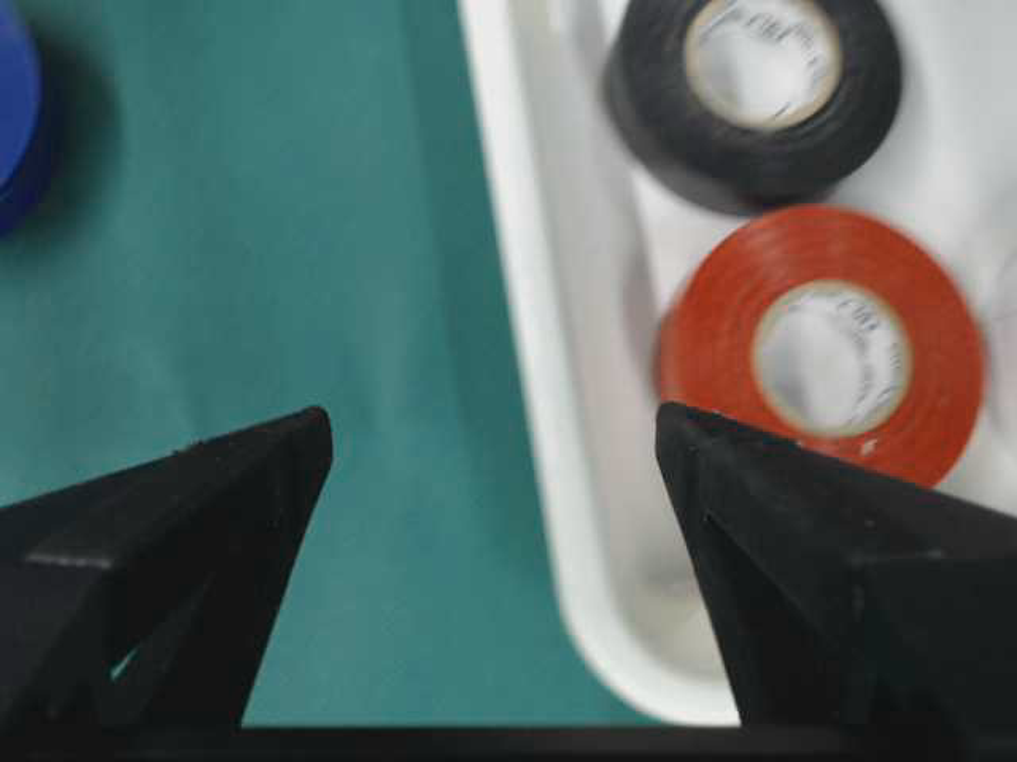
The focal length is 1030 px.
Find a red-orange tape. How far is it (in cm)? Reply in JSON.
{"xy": [715, 340], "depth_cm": 23.9}
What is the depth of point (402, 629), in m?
0.242
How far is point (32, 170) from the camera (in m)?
0.240
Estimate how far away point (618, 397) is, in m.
0.253
